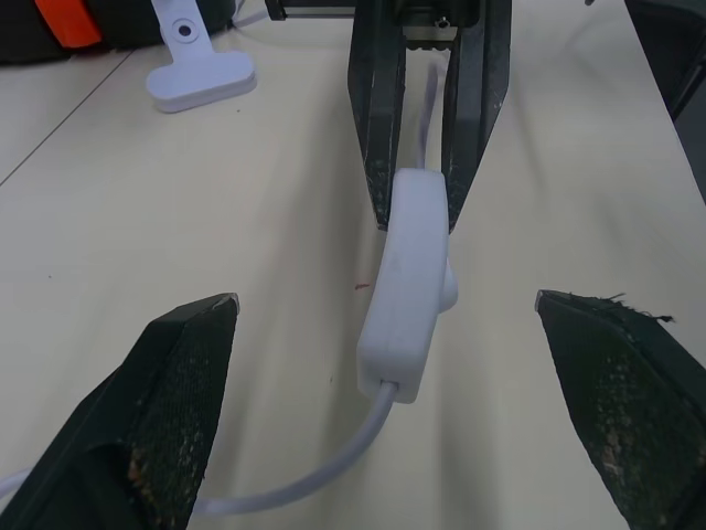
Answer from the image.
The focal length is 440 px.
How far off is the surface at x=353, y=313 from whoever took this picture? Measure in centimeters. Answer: It's roughly 18.9 centimeters from the lens.
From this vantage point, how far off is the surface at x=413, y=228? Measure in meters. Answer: Roughly 0.096 meters.
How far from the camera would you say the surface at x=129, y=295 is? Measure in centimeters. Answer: The depth is 20.6 centimeters.
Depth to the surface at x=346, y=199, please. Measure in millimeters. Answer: Approximately 231 millimeters.
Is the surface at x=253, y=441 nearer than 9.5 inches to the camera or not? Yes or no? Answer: Yes.
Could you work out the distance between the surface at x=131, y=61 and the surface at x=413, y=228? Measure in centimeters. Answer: Somewhere around 36.1 centimeters.
